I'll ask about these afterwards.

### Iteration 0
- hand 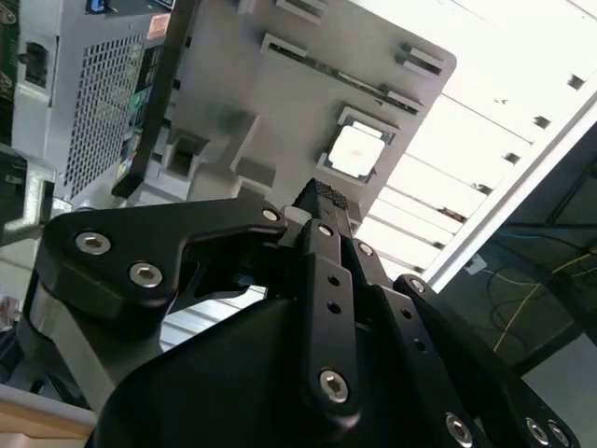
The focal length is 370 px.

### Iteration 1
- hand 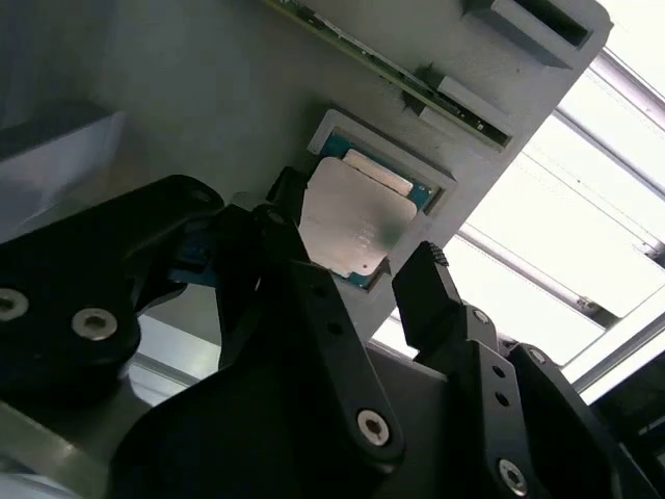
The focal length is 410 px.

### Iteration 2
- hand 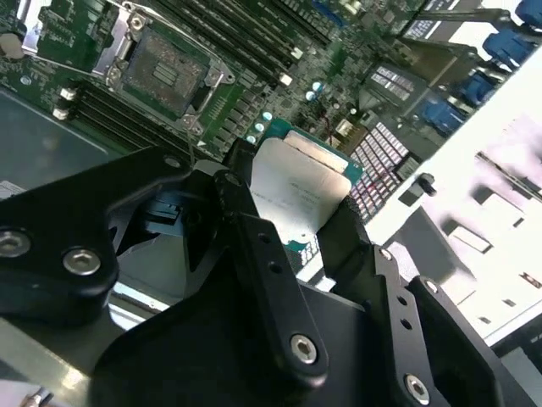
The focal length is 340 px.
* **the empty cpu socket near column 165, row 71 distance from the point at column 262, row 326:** 27.2 cm.
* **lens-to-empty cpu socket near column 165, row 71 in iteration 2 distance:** 28.5 cm.
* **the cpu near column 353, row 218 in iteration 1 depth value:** 16.1 cm.
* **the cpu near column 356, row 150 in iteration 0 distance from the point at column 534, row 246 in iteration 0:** 127.2 cm.
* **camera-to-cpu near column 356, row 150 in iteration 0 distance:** 34.3 cm.
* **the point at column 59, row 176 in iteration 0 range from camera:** 22.4 cm.
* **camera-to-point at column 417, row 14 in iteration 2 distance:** 26.0 cm.
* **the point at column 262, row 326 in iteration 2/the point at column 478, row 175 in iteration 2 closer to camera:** The point at column 262, row 326 in iteration 2.
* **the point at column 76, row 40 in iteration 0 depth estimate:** 18.1 cm.
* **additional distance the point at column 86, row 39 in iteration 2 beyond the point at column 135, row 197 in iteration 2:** 18.8 cm.
